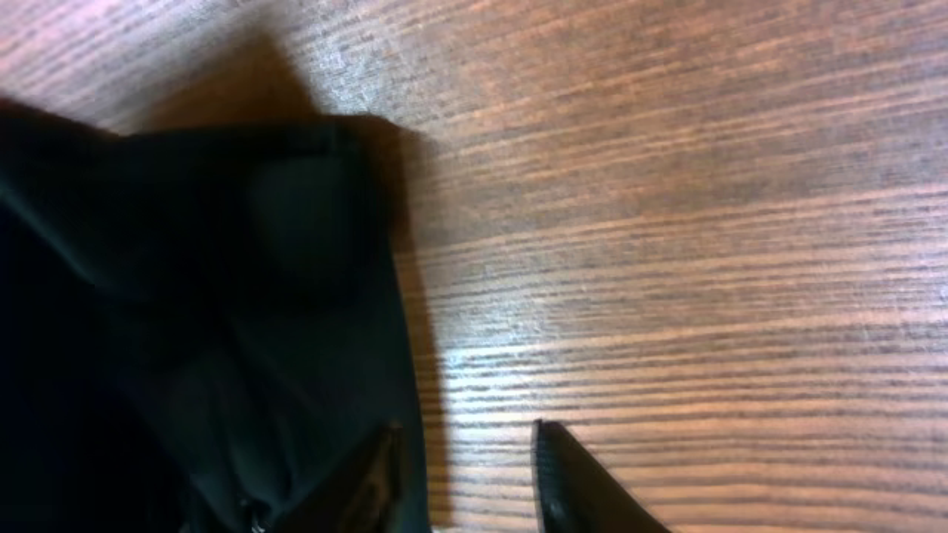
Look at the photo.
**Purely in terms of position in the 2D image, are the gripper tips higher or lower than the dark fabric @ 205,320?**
lower

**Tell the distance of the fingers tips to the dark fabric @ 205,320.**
4.5in

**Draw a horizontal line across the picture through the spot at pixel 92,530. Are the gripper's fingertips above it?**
yes

